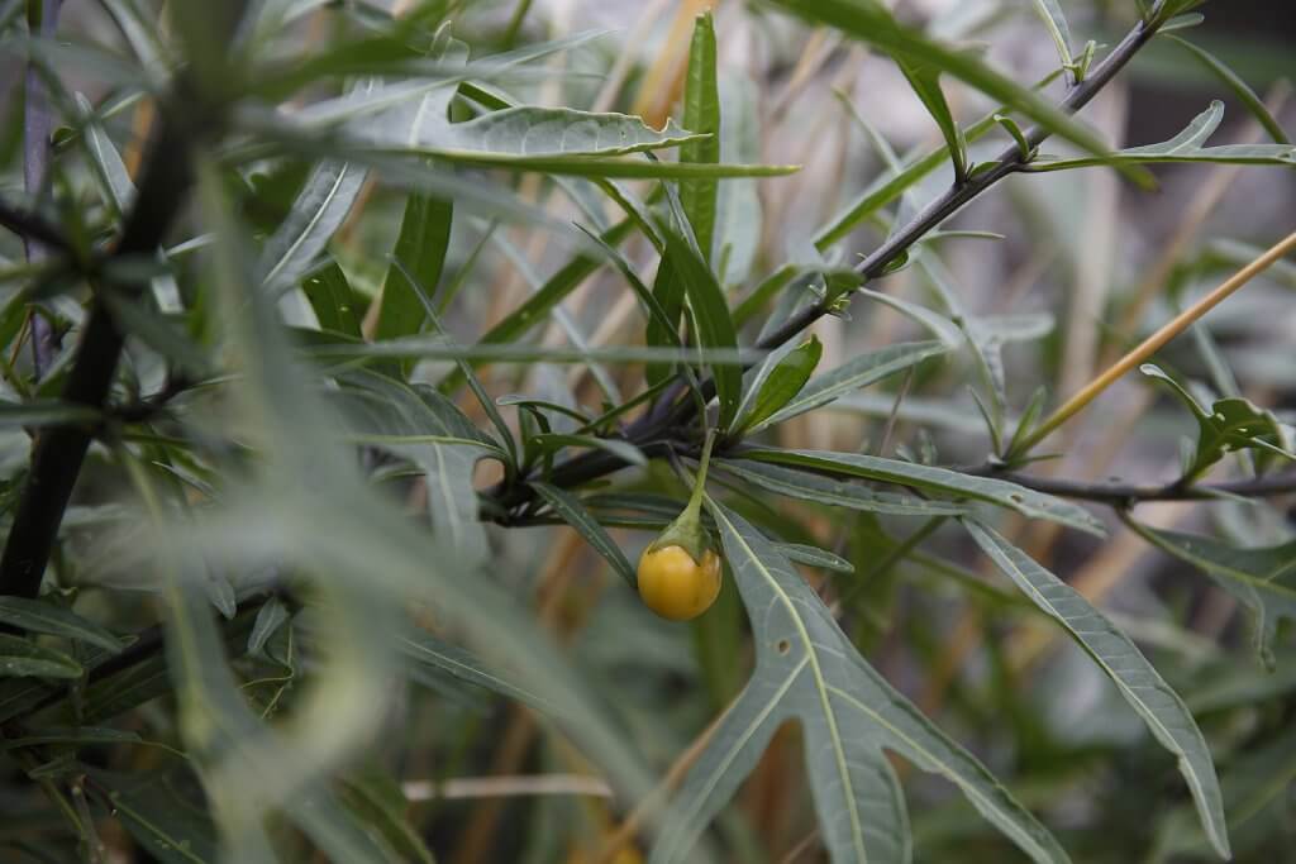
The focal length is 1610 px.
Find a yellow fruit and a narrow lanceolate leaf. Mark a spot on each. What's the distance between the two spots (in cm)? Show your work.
Yellow fruit: at (679, 582), depth ≈ 33.0 cm
Narrow lanceolate leaf: at (934, 482), depth ≈ 33.2 cm
Gap in the image plane ≈ 5.7 cm
Depth gap = 33.2 − 33.0 = 0.2 cm
Straight-line distance = √(gap in the image plane² + depth gap²) = √(5.7² + 0.2²) = 5.7 cm
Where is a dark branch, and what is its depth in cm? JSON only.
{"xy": [866, 270], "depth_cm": 34.8}
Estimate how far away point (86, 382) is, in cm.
28.8
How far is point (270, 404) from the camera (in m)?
0.241
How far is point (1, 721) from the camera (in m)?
0.346
